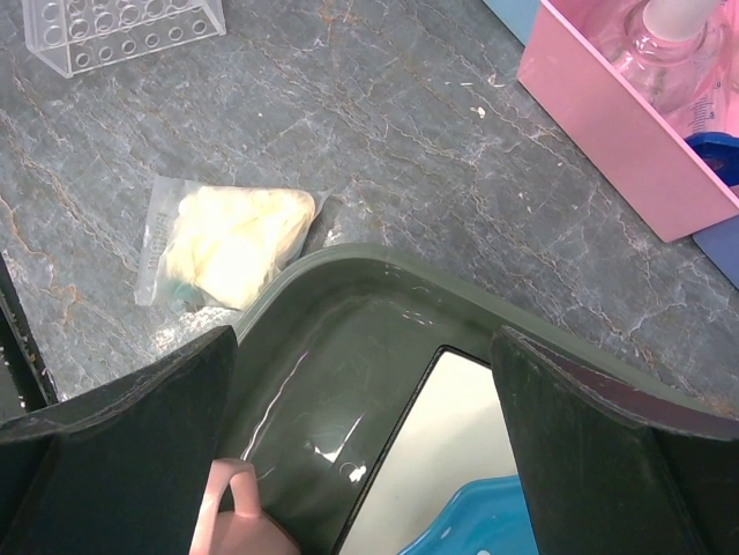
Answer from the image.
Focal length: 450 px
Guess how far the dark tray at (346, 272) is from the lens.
10 inches
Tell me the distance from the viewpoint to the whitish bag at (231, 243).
11 inches
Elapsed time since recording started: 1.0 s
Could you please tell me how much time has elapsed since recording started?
The elapsed time since recording started is 1.0 s.
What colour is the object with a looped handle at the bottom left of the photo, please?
Pale pink
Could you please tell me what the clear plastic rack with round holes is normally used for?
Holding test tubes
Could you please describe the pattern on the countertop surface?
The surface has a marble-like pattern with thin, irregular pale and brownish veins.
